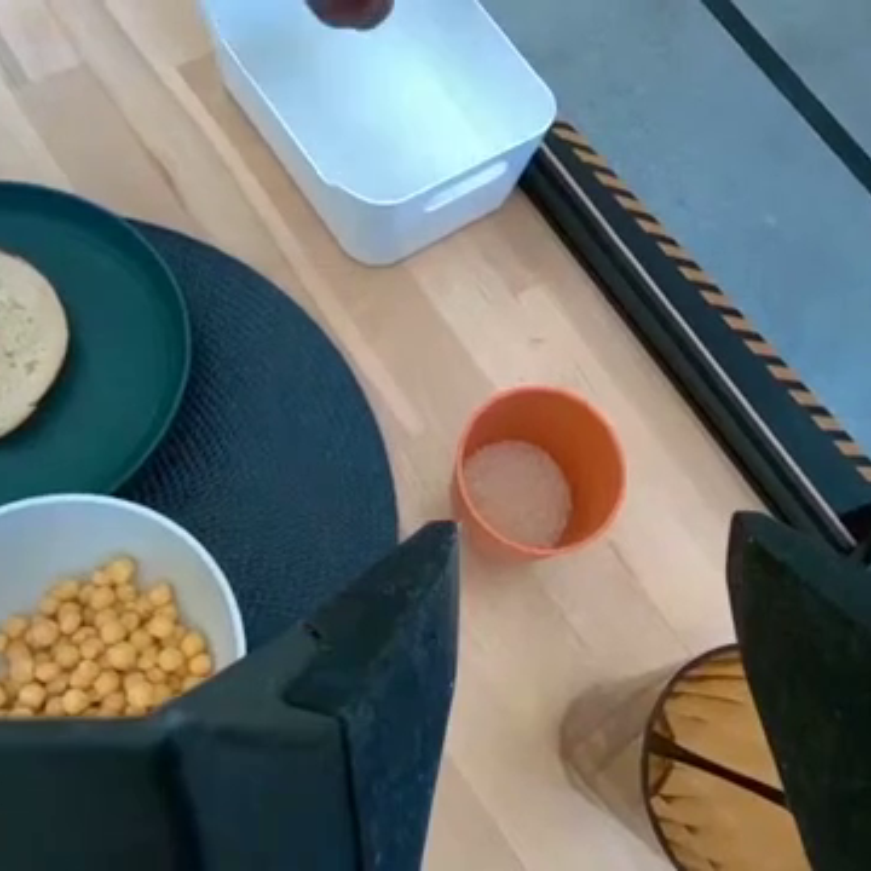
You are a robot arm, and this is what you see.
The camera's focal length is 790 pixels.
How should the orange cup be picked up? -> Grip it gently by the sides and keep it upright so the contents don't spill.
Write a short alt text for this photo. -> Robot gripper above a wooden table set with tableware and containers.
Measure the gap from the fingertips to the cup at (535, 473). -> 0.344 m
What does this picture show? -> A dark two-fingered gripper is over a wooden table that holds a bowl of small round tan pieces, a green plate with a round piece of bread-like food, an orange cup, a white bin and a clear container.
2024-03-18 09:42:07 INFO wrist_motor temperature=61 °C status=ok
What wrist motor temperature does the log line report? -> 61 °C
